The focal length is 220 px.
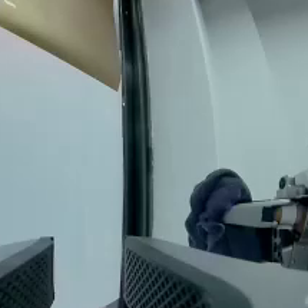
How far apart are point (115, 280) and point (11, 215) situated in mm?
544

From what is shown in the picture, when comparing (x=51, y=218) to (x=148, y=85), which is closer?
(x=51, y=218)

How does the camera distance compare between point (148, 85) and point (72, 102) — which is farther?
point (148, 85)

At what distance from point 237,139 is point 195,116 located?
0.63m

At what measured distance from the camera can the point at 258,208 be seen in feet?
0.94

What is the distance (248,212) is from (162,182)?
0.70 m

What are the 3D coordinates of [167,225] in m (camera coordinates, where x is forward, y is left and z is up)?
(0.944, -0.063, -0.308)

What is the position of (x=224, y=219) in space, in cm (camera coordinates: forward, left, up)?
(30.1, -9.7, -8.9)

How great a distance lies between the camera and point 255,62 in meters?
1.50

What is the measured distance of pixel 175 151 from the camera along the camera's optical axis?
98.0 cm

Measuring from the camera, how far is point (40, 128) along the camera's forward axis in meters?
0.50

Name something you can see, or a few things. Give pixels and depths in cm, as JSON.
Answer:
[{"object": "door", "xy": [39, 149], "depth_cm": 49.5}]

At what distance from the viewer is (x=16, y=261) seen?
7.4 centimetres

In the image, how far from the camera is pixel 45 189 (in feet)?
1.66

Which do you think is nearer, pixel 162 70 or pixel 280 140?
pixel 162 70

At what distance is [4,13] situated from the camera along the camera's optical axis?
0.39m

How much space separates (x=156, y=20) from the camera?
1.11 m

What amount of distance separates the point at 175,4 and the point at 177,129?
2.375 ft
